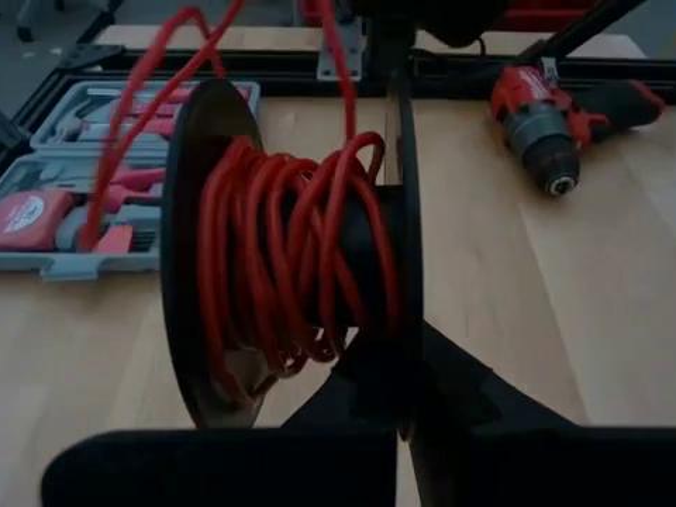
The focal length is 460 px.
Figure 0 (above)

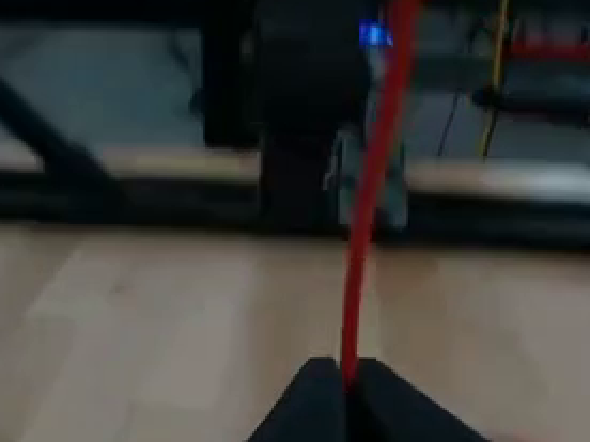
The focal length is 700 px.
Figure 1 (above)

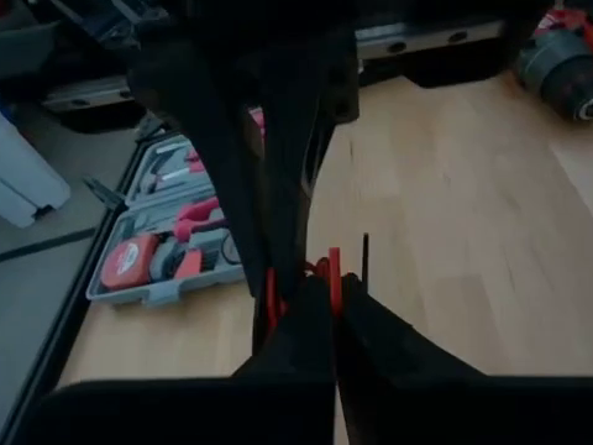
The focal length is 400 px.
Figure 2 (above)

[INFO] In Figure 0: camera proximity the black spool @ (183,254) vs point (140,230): The black spool @ (183,254)
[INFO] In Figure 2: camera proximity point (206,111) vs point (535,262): Point (206,111)
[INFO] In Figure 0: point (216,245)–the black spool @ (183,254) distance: 0.3 inches
